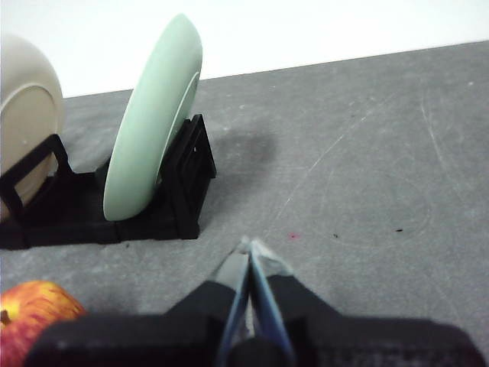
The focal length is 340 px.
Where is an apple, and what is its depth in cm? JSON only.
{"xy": [34, 303], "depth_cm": 20.1}
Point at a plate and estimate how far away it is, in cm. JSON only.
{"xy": [163, 93], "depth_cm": 24.2}
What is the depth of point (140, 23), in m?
0.704
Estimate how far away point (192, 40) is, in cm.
28.1
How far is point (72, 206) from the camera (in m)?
0.395
